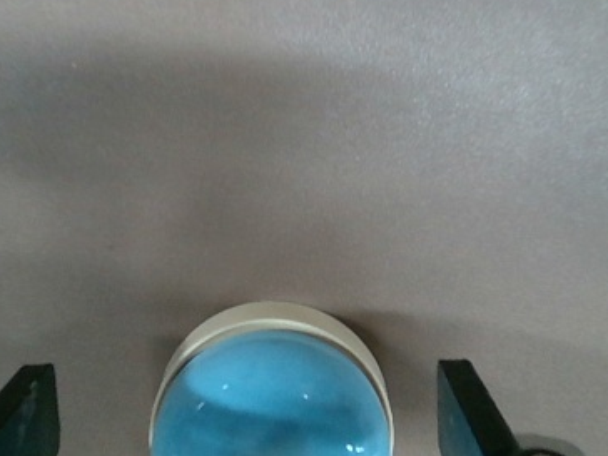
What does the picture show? A shiny blue dome with a pale rim sits on a plain grey-brown surface, with dark gripper fingers at the lower corners.
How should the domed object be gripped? Gently, by its rim on both sides.
Which way and how far, on each of its three axes, should the hand travel to reach the blue bell near (271, 438)? 0.7 cm right, 0.3 cm down and 2.4 cm back from the fingertips.
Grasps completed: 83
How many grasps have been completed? 83 grasps have been completed.
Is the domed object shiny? Yes, it shows bright reflections.
